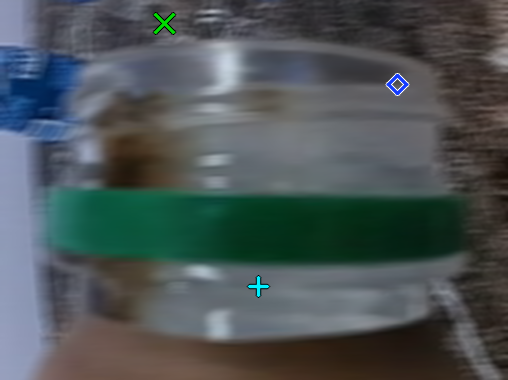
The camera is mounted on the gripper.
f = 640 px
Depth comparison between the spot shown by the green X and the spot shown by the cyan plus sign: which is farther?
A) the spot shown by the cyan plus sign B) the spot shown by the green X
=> B
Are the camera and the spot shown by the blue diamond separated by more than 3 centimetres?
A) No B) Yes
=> B
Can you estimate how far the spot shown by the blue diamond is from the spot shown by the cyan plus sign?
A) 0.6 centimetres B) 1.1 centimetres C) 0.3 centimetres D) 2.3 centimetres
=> D
